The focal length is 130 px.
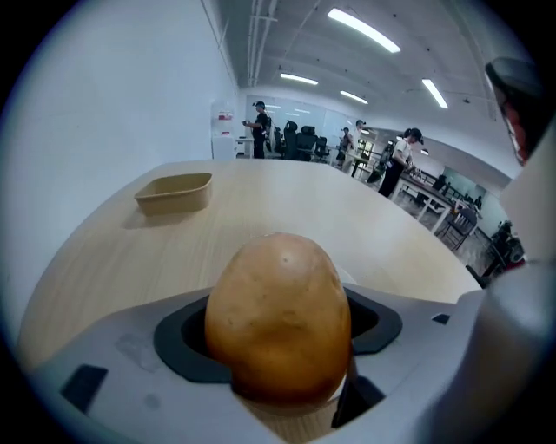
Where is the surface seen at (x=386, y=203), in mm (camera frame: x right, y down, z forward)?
(381, -68, 387)

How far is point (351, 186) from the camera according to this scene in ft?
1.551

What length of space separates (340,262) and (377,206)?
0.300 m

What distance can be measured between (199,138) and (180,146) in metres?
0.426

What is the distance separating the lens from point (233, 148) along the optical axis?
5.005 ft

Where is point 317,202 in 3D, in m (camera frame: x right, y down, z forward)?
(0.098, -0.050, 0.321)

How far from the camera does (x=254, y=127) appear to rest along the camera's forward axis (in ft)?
7.719

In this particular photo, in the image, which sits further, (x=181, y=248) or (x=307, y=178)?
(x=307, y=178)

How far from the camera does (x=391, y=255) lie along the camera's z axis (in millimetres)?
190

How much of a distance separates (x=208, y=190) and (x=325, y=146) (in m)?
4.819

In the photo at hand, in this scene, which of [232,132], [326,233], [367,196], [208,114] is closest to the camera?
[326,233]

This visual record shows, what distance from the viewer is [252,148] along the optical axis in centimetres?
265.9

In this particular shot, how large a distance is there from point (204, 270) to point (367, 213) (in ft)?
1.212

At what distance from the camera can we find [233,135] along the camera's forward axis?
1.478 meters

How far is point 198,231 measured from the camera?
0.193m

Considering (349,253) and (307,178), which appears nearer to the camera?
(349,253)

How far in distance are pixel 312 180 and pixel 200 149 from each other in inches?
49.20

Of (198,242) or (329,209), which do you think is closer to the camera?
(198,242)

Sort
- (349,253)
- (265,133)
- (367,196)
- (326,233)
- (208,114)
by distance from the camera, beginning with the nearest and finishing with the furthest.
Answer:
(349,253) < (326,233) < (367,196) < (208,114) < (265,133)

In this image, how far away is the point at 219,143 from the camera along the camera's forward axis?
143.3 cm

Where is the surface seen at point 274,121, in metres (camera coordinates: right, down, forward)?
(-0.163, -3.460, 3.844)

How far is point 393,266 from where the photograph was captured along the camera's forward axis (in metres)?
0.171

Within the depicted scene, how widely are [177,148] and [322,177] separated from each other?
37.14 inches
